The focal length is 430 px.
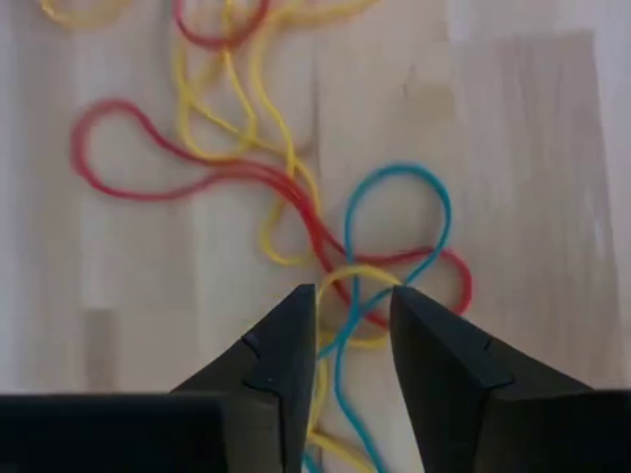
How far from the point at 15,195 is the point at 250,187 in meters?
0.091

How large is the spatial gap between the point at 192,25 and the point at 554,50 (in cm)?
12.1

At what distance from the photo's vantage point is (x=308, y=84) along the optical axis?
0.472ft

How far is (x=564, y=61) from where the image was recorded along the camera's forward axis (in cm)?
13.1

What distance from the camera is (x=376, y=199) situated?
139 mm

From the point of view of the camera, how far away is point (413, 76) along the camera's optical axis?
138 millimetres

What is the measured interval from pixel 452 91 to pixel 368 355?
0.089 meters

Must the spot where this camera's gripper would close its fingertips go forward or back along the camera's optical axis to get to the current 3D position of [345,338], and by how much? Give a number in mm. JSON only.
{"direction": "forward", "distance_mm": 30}

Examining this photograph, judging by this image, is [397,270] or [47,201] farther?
[47,201]

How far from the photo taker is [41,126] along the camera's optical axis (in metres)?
0.159

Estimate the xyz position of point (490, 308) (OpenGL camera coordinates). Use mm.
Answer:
(55, -22, -132)

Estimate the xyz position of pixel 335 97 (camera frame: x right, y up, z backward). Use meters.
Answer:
(0.007, 0.046, -0.142)

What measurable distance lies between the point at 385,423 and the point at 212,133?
112 mm

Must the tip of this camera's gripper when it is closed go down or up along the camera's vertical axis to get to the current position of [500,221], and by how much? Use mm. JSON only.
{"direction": "up", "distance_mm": 23}

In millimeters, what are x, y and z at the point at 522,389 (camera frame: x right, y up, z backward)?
(29, -21, -59)

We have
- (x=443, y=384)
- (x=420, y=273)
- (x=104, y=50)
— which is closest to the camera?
(x=443, y=384)

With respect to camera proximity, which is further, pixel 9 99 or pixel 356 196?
pixel 9 99

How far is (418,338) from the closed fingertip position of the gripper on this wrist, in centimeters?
2.6

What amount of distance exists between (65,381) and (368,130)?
13.9cm

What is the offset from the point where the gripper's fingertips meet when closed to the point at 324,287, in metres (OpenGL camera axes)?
(-0.009, 0.001, -0.031)

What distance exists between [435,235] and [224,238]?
70mm

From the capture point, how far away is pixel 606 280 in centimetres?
12.7

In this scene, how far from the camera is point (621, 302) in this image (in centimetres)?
12.6

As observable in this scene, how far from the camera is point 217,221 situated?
0.483ft

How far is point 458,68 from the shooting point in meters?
0.136

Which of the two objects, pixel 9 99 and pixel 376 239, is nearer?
pixel 376 239

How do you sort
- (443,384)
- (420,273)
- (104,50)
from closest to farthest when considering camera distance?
(443,384), (420,273), (104,50)
